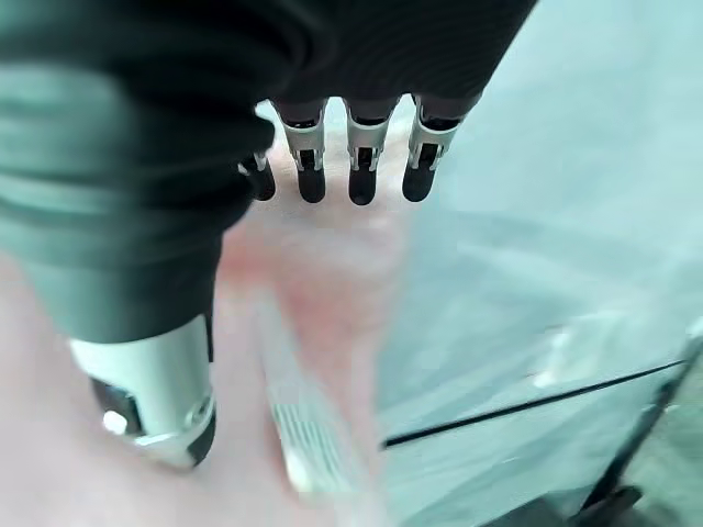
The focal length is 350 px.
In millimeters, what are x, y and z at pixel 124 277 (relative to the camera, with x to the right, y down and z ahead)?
(-39, -1, 63)

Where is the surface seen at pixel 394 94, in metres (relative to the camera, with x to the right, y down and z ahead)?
(0.014, -0.045, 0.085)

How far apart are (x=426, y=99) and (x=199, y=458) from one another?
0.397ft

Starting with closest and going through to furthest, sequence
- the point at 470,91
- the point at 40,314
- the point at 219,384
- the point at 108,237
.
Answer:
1. the point at 108,237
2. the point at 470,91
3. the point at 40,314
4. the point at 219,384

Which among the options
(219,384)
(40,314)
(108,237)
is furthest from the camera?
(219,384)

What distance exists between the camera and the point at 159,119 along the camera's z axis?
0.05 m

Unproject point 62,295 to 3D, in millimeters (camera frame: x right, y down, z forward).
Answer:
(-52, 3, 65)

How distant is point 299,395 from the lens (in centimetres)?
20.7

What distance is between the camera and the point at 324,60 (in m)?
0.07

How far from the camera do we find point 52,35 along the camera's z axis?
42 mm

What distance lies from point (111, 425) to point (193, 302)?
0.149 feet

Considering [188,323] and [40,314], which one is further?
[40,314]

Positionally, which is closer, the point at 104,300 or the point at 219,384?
the point at 104,300

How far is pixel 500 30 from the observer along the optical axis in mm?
70

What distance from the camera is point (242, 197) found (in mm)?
72

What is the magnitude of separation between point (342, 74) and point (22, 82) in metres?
0.06

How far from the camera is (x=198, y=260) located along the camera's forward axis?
7.1 centimetres

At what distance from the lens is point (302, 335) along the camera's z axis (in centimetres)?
21.5

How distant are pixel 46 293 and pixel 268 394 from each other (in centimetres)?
15.1

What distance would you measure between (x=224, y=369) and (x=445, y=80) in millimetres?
168

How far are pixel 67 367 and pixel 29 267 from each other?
0.333ft

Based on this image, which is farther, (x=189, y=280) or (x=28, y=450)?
(x=28, y=450)

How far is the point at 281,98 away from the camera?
82 millimetres
